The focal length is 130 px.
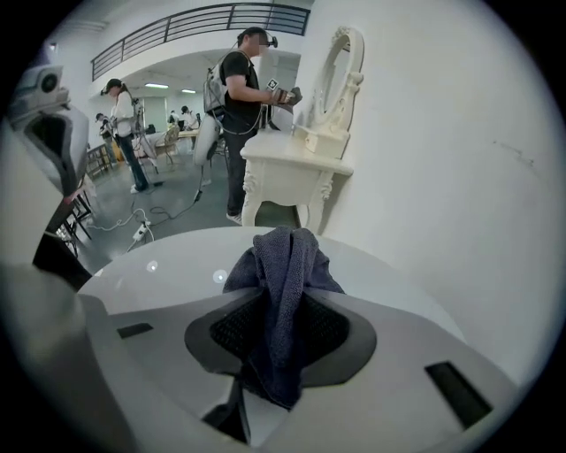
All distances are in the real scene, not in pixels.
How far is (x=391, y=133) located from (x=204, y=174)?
7.285 ft

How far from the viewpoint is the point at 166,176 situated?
176.1cm

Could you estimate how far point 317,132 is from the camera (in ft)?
1.690

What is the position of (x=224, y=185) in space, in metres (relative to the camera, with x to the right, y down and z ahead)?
(-0.810, -0.537, 1.732)

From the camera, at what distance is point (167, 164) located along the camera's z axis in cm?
209.7

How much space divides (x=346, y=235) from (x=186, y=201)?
1.704 metres

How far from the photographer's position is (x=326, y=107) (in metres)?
0.737

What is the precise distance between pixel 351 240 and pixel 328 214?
0.235 m

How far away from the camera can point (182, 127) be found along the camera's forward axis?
2556 mm

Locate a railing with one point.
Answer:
[177, 27]

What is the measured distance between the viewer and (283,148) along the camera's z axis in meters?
0.552

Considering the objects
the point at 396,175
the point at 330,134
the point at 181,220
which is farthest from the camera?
the point at 181,220

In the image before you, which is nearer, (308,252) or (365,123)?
(308,252)

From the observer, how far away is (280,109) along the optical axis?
3.756 feet

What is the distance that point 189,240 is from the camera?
0.144 metres

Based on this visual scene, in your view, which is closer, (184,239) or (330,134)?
(184,239)

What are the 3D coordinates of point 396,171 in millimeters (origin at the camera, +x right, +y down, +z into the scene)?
(322, -149, 296)

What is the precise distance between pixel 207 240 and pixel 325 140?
0.611 meters
